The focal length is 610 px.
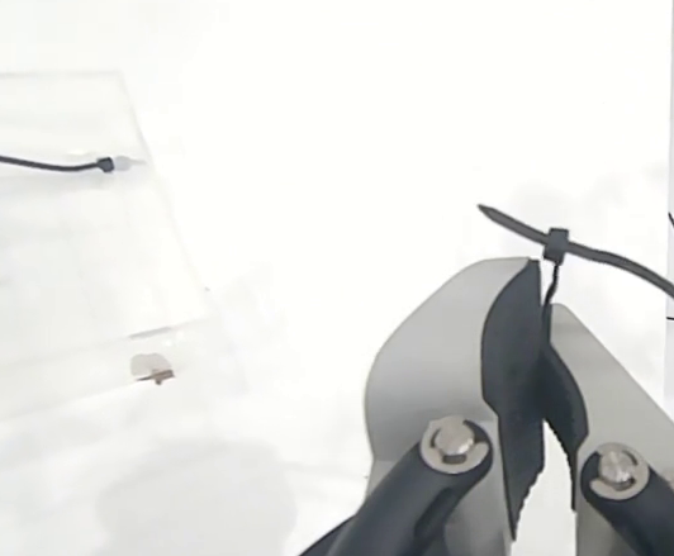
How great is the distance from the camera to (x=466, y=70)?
360 mm

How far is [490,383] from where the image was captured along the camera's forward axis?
3.99 inches

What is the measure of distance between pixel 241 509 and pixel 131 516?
3.3 cm

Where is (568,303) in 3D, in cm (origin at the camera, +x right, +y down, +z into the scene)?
(12.1, 1.3, 31.1)

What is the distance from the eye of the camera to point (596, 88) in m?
0.405

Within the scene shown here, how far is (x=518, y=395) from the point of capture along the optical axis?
0.108m

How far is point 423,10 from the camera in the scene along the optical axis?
1.209ft

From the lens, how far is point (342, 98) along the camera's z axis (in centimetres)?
31.8

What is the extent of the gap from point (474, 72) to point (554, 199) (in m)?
0.091

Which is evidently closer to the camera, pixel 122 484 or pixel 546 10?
pixel 122 484

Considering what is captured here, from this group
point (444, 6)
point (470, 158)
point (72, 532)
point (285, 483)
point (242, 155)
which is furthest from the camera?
point (444, 6)

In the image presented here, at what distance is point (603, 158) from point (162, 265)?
273 millimetres

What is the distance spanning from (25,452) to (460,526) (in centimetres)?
17.1

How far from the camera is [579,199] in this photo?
1.144ft

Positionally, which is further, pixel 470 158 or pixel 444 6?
pixel 444 6

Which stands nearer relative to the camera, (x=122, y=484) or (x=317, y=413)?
(x=122, y=484)

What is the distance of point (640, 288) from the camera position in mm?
332

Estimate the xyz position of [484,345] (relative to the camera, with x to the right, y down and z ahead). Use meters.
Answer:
(0.025, 0.012, 0.104)

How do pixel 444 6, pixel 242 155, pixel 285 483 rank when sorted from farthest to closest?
pixel 444 6, pixel 242 155, pixel 285 483

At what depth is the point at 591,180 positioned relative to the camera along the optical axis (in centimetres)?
36.0

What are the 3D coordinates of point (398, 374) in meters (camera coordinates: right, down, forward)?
(0.010, 0.017, 0.106)

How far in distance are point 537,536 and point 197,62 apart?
0.257m

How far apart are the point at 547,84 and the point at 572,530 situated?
279 millimetres
